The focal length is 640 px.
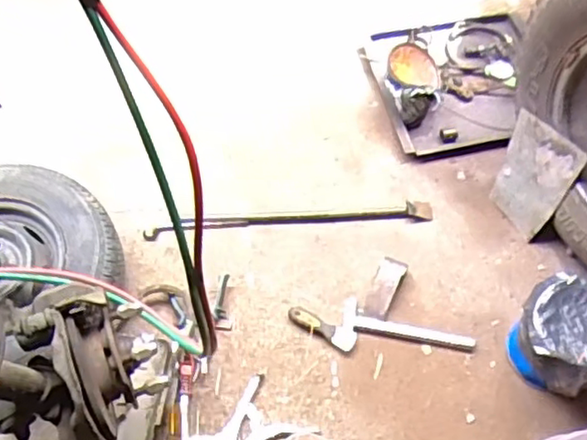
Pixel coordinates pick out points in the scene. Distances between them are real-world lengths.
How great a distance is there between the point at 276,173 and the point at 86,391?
0.891m

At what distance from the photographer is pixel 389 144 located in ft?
5.541

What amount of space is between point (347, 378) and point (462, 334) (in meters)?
0.278

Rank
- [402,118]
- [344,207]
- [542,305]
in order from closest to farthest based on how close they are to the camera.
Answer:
1. [542,305]
2. [344,207]
3. [402,118]

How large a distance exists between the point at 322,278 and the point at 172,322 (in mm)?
351

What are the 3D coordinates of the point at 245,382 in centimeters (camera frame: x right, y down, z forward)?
(-10.0, 33.7, 132.4)

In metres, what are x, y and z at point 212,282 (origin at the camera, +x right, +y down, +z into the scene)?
(-0.181, 0.139, 1.415)

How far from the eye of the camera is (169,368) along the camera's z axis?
1274mm

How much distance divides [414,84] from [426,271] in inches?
19.78

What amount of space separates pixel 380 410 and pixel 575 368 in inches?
15.11

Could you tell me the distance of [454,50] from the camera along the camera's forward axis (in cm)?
189.7

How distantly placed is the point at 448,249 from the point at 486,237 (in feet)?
0.368

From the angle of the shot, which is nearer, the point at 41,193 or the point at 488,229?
the point at 41,193

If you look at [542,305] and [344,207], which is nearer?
[542,305]

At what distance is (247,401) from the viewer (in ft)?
4.258

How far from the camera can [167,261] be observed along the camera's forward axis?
145.9 cm

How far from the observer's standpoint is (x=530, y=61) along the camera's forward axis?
58.15 inches

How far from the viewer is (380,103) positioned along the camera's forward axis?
5.683 ft

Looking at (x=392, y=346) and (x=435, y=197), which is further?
(x=435, y=197)

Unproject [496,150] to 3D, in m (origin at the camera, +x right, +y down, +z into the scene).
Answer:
(0.545, -0.186, 1.718)

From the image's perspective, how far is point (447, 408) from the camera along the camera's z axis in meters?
1.328

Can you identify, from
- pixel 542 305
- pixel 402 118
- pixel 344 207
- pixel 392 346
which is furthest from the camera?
pixel 402 118

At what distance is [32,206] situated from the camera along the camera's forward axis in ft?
4.393
